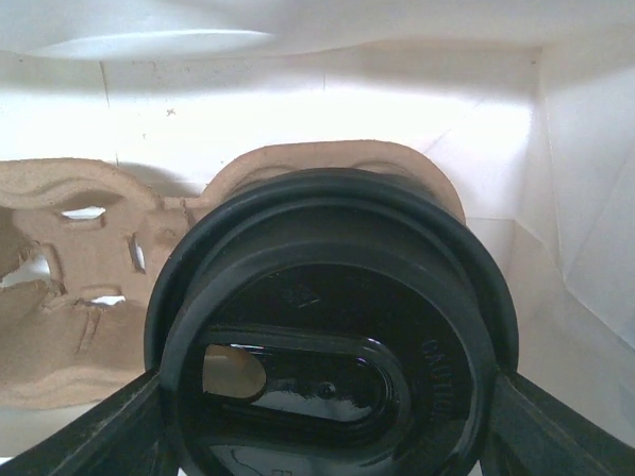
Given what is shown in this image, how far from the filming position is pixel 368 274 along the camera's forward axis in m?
0.078

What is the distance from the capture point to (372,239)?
0.078 meters

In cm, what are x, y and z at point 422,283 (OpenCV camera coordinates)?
(1.9, 0.8, 7.6)

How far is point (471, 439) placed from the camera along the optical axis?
81 millimetres

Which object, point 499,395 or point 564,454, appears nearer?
point 564,454

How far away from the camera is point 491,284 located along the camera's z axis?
9.1cm

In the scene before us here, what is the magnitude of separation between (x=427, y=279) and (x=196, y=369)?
48 millimetres

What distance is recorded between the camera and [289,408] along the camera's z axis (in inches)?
3.43

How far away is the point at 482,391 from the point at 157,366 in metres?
0.070

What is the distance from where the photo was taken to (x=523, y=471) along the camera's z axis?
0.236 feet

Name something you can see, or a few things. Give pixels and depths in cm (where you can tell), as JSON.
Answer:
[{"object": "brown moulded-pulp carrier", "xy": [54, 270]}, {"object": "round black lid", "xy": [326, 323], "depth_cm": 8.2}]

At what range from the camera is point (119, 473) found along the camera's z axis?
6.6 centimetres

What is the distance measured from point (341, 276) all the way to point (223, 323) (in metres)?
0.025

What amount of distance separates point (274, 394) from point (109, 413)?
3.2 centimetres

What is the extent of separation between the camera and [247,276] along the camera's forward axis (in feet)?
0.251

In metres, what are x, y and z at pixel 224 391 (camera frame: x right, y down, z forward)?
(-0.019, 0.032, 0.086)
